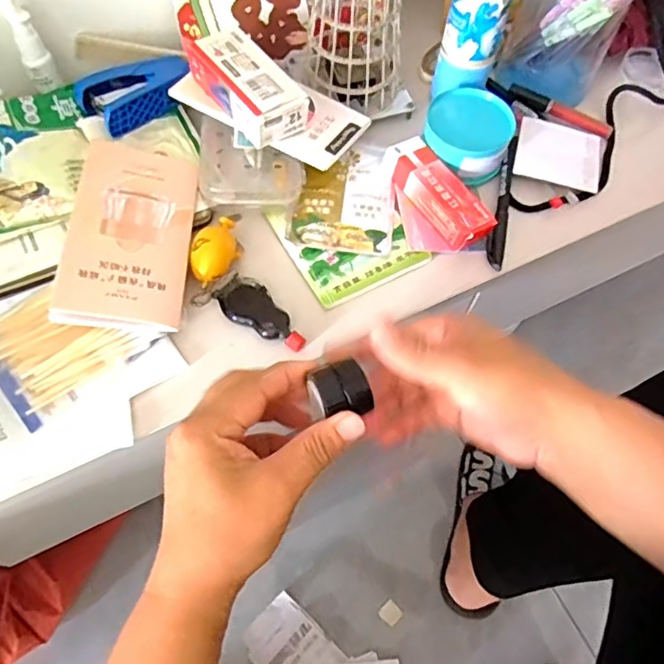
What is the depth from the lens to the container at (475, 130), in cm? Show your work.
Opposite edges: (471, 87), (471, 186)
Physical span parallel to the image plane ≈ 8.9 cm
Span in the image = 186 - 87 = 99 px
Focal length ≈ 570 px
Depth = focal length · physical span / span in the image = 570 · 8.9 / 99 = 51.2 cm
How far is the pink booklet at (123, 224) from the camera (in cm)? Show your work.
Opposite edges: (121, 141), (98, 326)
Physical span parallel to the image plane ≈ 14.3 cm
Span in the image = √((121 - 98)² + (326 - 141)²) = 186 px
Depth = focal length · physical span / span in the image = 570 · 14.3 / 186 = 43.8 cm
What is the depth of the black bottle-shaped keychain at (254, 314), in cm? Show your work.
Opposite edges: (233, 276), (298, 352)
Physical span parallel to the image plane ≈ 7.7 cm
Span in the image = √((298 - 233)² + (352 - 276)²) = 100 px
Depth = focal length · physical span / span in the image = 570 · 7.7 / 100 = 43.9 cm
